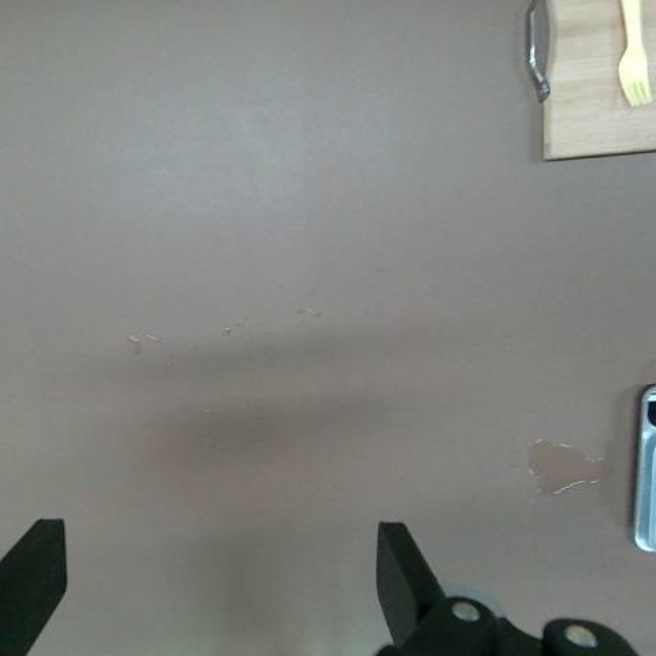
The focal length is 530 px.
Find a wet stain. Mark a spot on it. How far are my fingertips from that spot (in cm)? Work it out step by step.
Where the fingertips would meet: at (223, 534), depth ≈ 16.4 cm
Wet stain: at (561, 468), depth ≈ 61.9 cm
Forward = object depth − fingertip depth = 61.9 − 16.4 = 45.5 cm
Right of the fingertips ≈ 36.8 cm
Down from the fingertips ≈ 9.5 cm
Distance = √(forward² + right² + down²) = √(45.5² + 36.8² + 9.5²) = 59.3 cm
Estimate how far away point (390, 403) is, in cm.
60.6
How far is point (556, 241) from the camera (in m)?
0.57
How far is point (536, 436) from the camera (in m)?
0.61
